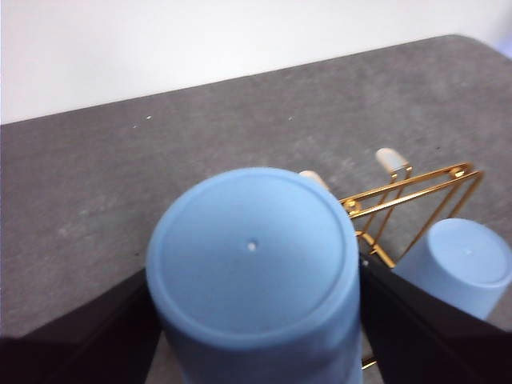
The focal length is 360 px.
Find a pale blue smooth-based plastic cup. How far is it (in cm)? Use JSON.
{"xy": [459, 263], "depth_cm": 24.0}
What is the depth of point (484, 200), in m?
0.491
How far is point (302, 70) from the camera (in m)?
0.684
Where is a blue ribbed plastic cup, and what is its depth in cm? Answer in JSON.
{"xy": [253, 278], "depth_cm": 8.8}
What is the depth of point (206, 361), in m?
0.084
